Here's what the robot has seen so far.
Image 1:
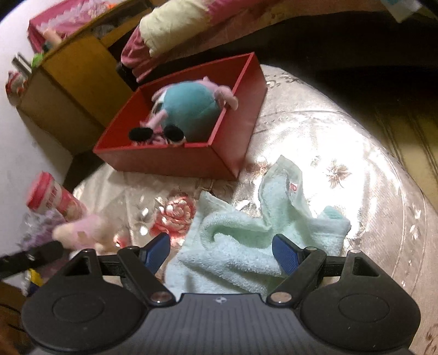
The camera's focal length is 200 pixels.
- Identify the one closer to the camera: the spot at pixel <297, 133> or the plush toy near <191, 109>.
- The plush toy near <191, 109>
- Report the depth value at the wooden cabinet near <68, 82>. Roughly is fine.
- Approximately 0.57 meters
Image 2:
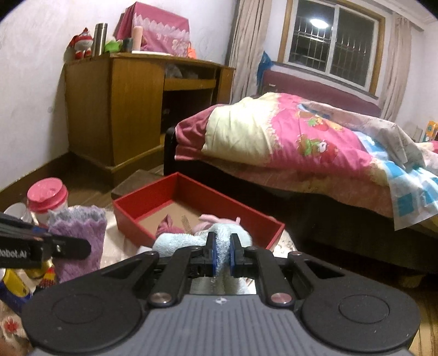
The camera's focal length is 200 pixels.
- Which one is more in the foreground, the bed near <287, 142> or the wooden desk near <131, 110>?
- The bed
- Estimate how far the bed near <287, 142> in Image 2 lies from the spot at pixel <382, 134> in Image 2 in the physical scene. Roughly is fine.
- Approximately 0.33 meters
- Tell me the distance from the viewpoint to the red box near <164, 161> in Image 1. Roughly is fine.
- Approximately 0.26 meters
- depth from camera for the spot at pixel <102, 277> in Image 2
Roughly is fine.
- Approximately 0.06 meters
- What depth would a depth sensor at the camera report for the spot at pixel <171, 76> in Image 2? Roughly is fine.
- Approximately 0.98 meters
